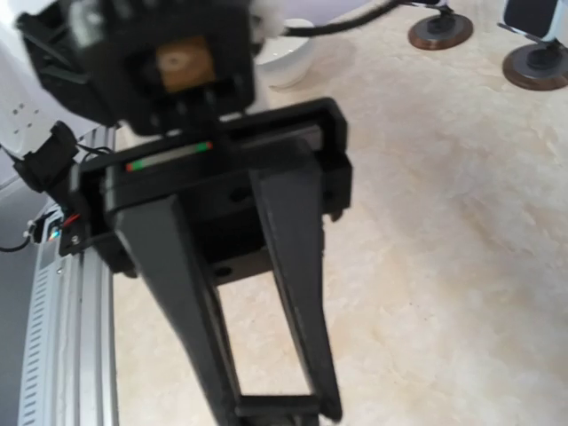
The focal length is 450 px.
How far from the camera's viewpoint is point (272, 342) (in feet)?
1.277

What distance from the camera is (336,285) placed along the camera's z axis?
0.403 m

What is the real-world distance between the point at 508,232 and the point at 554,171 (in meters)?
0.085

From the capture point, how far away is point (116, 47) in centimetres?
7.8

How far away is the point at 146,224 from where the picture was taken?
0.136 meters

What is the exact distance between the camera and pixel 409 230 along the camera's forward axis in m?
0.411

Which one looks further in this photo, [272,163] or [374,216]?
[374,216]

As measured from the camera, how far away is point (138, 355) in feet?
1.418

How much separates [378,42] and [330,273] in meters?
0.396

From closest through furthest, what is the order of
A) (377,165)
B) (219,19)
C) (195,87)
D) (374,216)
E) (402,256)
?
(219,19) < (195,87) < (402,256) < (374,216) < (377,165)

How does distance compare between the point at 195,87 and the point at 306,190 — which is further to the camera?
the point at 306,190

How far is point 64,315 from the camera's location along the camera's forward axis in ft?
1.664

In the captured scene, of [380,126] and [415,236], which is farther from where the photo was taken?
[380,126]

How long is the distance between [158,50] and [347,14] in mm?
741

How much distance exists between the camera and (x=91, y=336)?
0.471m

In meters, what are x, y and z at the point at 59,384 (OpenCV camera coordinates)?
(-0.236, 0.184, 0.440)

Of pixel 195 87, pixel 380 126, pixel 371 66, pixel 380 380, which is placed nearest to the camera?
pixel 195 87

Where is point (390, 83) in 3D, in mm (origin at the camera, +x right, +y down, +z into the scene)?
(144, -167, 564)

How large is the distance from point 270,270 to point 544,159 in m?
0.346

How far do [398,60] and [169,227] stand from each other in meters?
0.539

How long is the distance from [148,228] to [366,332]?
0.270 metres

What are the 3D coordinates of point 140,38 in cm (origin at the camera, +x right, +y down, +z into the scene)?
(-2.6, -3.2, 7.8)

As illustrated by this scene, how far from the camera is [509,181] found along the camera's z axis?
1.320 feet
